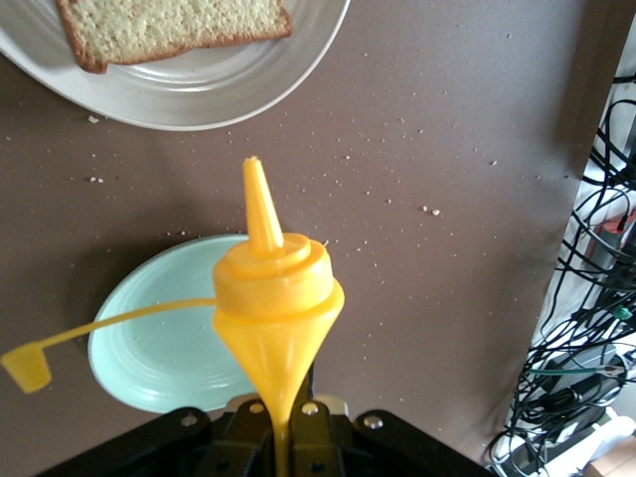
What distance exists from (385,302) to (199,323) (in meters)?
0.209

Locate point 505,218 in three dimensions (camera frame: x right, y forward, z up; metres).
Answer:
(0.218, 0.452, 0.026)

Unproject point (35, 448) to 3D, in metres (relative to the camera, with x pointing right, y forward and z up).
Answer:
(-0.257, 0.344, -0.188)

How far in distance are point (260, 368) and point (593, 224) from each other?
60.7cm

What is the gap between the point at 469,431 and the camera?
2.701 ft

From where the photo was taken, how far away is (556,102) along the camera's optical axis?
0.383m

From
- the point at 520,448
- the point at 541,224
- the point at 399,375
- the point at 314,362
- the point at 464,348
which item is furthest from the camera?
the point at 520,448

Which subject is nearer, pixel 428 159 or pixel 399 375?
pixel 428 159

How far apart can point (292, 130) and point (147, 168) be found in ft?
0.340

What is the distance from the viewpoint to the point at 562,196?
480mm

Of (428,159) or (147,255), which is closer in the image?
(147,255)

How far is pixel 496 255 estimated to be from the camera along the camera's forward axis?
1.602 feet

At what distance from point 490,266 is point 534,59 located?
0.253 m

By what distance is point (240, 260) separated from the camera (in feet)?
0.410

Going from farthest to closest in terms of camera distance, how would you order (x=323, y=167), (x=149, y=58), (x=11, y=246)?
1. (x=323, y=167)
2. (x=11, y=246)
3. (x=149, y=58)

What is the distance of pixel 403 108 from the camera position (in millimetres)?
313

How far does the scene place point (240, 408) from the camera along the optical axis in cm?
11.8

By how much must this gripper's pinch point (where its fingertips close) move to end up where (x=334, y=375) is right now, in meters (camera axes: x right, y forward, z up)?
(0.028, 0.317, -0.109)

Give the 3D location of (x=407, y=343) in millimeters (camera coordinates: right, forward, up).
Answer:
(117, 513, -138)

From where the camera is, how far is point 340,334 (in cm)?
44.1

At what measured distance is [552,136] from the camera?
1.342 ft

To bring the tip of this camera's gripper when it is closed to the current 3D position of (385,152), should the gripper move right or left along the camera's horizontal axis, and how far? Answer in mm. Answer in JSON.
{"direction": "right", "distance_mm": 66}

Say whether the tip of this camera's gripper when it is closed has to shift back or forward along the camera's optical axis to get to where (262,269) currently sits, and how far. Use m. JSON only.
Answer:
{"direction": "back", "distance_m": 0.042}

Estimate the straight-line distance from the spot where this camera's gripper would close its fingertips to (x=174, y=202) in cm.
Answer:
16.7

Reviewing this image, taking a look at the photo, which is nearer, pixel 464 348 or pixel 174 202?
pixel 174 202

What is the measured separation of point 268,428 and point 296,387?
0.016 metres

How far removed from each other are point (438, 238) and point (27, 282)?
1.209 feet
